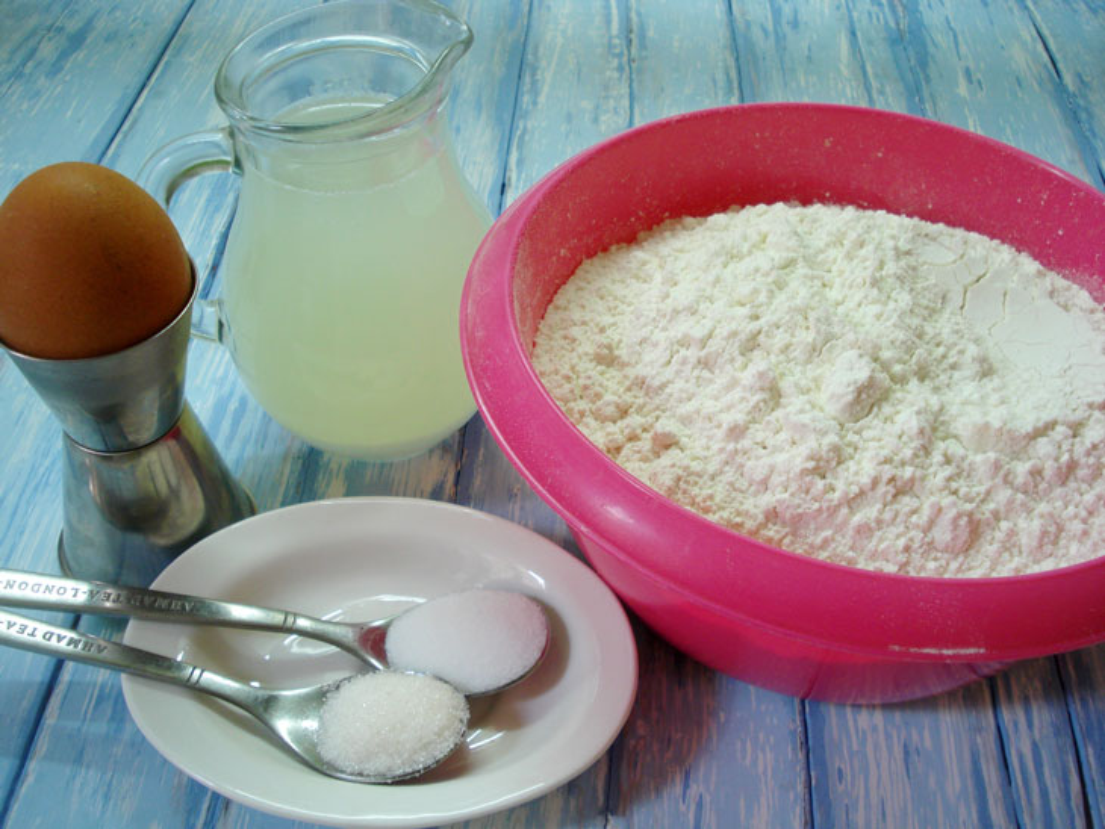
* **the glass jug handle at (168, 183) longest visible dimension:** 5.5 cm.
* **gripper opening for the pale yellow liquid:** 6.5 cm.
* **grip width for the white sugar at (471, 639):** 2.7 cm.
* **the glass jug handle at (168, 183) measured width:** 2.4 cm.
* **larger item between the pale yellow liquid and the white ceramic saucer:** The white ceramic saucer.
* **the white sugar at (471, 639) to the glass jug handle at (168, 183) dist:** 14.8 cm.
